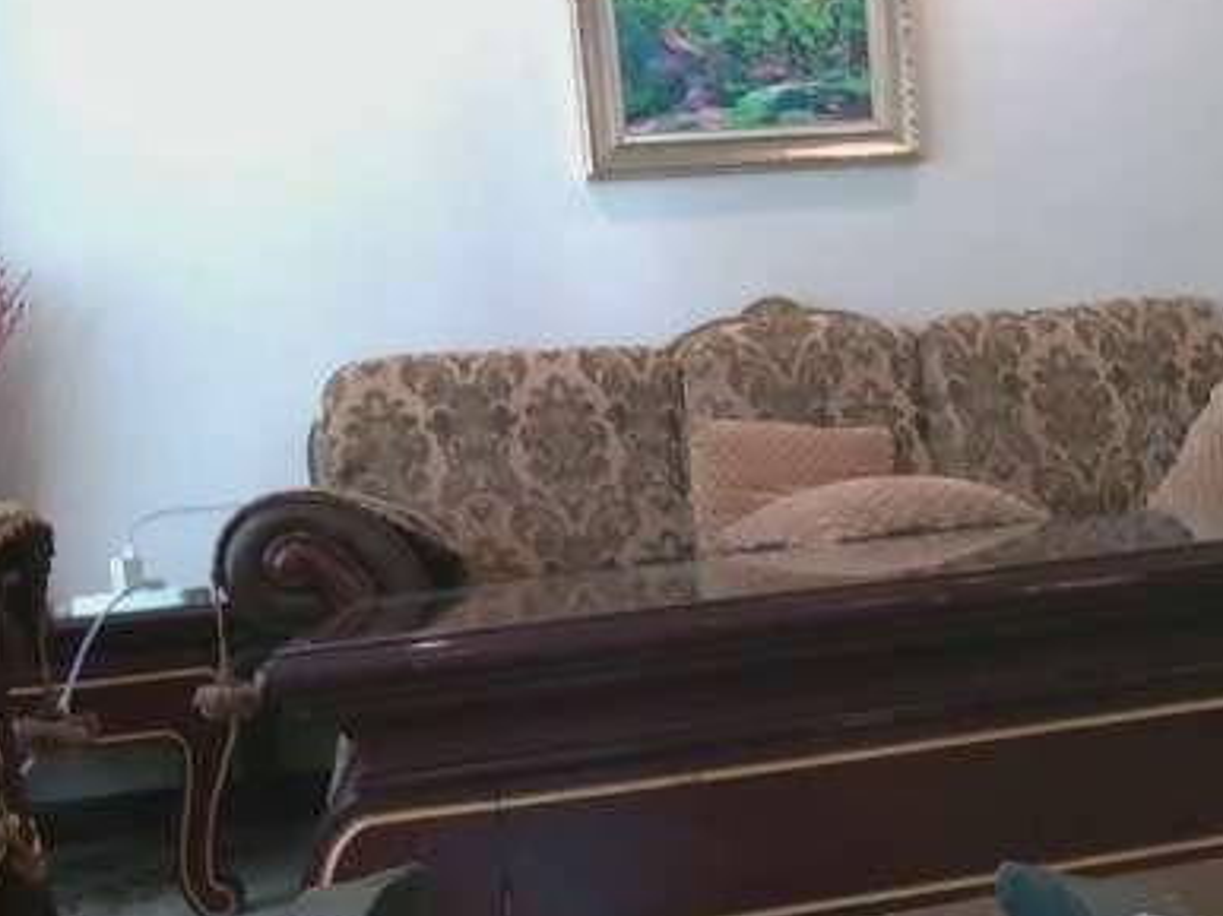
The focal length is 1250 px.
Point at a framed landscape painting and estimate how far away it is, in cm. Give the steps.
Position in the image: (736, 23)
Endpoints: (575, 32), (910, 13)
Size in the image = sqrt((910 - 575)^2 + (32 - 13)^2) = 336 px
Physical size ≈ 80.2 cm
Distance = focal length * physical size / size in the image = 1250 * 80.2 / 336 = 298.4 cm
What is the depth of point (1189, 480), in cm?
239.1
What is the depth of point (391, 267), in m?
2.809
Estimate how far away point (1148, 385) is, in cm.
273.2
